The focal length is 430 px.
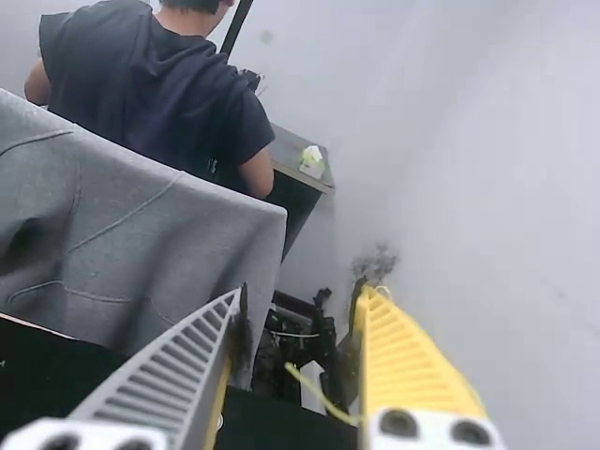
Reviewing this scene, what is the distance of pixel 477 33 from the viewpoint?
5.675 ft

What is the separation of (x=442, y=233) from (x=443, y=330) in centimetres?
34.1

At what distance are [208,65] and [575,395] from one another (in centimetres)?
98.1

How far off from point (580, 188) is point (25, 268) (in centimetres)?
114.1

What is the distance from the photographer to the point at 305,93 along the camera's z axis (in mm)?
2306

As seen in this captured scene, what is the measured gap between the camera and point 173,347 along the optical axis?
0.098m

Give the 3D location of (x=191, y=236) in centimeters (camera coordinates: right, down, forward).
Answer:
(-15.8, 2.7, 68.7)

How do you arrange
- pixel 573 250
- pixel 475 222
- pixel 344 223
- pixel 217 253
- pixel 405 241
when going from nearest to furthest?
1. pixel 217 253
2. pixel 573 250
3. pixel 475 222
4. pixel 405 241
5. pixel 344 223

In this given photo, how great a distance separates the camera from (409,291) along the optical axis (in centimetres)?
144.4

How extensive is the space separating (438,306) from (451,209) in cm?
33.6

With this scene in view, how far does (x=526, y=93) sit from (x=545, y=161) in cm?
31.6

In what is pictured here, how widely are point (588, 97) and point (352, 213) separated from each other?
1178mm

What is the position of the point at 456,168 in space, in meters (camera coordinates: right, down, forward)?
(0.581, -0.181, 1.481)

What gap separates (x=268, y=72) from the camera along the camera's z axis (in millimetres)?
2292

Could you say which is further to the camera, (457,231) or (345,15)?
(345,15)

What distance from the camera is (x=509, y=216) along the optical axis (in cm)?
113.8

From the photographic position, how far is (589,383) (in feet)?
2.479

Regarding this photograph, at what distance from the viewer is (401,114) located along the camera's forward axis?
2.022 meters

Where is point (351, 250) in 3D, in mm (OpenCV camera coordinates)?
(289, 143, 1980)

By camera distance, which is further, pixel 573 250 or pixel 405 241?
pixel 405 241

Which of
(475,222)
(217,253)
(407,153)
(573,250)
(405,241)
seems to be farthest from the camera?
(407,153)

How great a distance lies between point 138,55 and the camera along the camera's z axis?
90.9cm

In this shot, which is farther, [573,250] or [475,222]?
[475,222]
